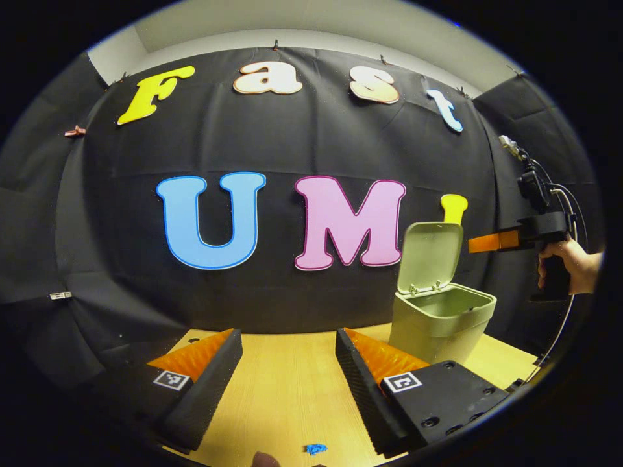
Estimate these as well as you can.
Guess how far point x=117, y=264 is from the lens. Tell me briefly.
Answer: About 18 in from the camera.
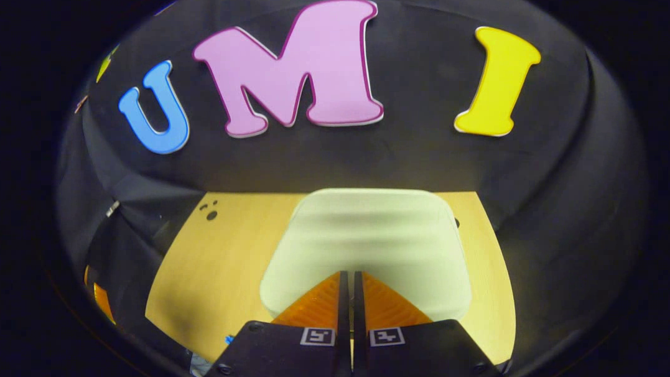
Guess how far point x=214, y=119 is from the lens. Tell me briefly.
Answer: About 15 in from the camera.
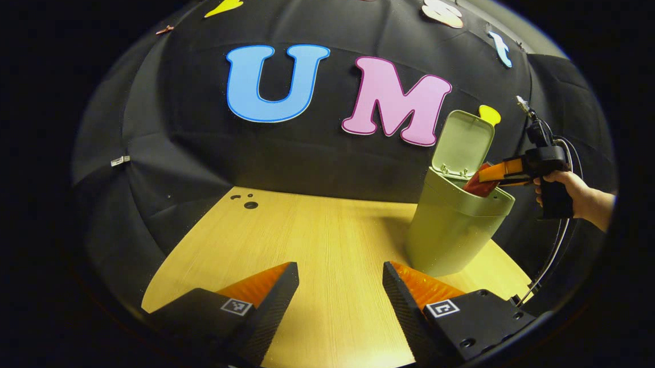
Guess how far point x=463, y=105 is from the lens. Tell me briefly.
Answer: About 19 in from the camera.
